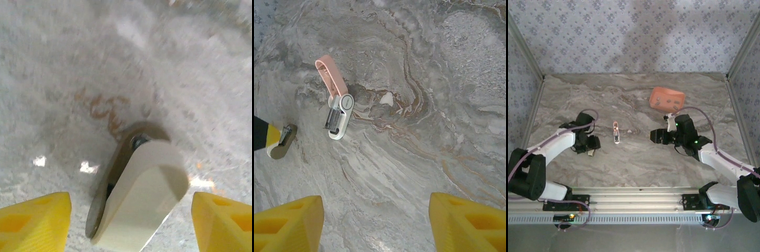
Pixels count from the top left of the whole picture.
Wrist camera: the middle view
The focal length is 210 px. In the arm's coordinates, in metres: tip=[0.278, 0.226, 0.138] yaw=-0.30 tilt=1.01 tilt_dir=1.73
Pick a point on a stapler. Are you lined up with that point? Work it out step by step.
Stapler: pixel (339, 113)
Spot straight below the gripper: (453, 208)
Error right in the picture ~ -0.131 m
Error up in the picture ~ 0.129 m
Picture right, in the arm's axes = (cos(yaw), sin(yaw)) = (cos(-0.30), sin(-0.30)) = (0.955, -0.296)
Picture up, in the arm's axes = (-sin(yaw), cos(yaw)) = (0.296, 0.955)
Move = error right * picture right + error up * picture up = -0.131 * (0.955, -0.296) + 0.129 * (0.296, 0.955) = (-0.087, 0.162) m
Target = tip + move = (0.278, 0.226) + (-0.087, 0.162) = (0.191, 0.388) m
Length of the move = sqrt((-0.087)**2 + 0.162**2) = 0.184 m
Lined up (within 0.02 m)? 0.184 >= 0.02, so no
